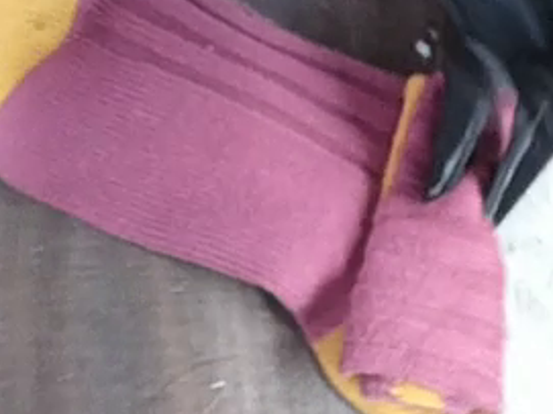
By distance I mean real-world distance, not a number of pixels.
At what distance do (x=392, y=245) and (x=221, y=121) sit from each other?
57 millimetres

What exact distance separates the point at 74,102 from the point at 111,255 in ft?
0.137

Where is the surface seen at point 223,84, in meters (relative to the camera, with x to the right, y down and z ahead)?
(-0.015, -0.033, 0.183)

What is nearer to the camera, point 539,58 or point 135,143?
point 539,58

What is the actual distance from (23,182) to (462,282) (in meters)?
0.118

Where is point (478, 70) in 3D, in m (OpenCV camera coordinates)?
(0.043, -0.029, 0.140)

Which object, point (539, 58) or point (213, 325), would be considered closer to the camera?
point (539, 58)

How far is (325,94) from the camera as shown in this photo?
0.600ft

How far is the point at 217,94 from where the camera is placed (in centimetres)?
18.4

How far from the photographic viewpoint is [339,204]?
177 mm

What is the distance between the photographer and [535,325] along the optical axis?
0.189 m

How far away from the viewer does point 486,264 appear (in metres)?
0.159

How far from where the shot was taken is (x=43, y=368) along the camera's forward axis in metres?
0.177

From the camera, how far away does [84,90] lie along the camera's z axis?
18.1cm

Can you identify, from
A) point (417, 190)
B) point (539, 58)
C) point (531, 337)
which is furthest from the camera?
point (531, 337)

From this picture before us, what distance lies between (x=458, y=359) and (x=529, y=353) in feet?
0.166

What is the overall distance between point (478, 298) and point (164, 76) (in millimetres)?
100

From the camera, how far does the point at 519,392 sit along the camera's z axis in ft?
0.612

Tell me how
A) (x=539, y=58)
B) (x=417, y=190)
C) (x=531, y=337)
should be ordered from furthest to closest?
(x=531, y=337) > (x=417, y=190) > (x=539, y=58)

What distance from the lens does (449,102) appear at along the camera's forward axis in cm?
15.0

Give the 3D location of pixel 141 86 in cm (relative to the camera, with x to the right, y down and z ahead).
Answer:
(-3.7, -3.2, 18.2)

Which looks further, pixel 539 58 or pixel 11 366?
pixel 11 366

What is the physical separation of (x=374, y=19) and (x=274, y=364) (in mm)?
103
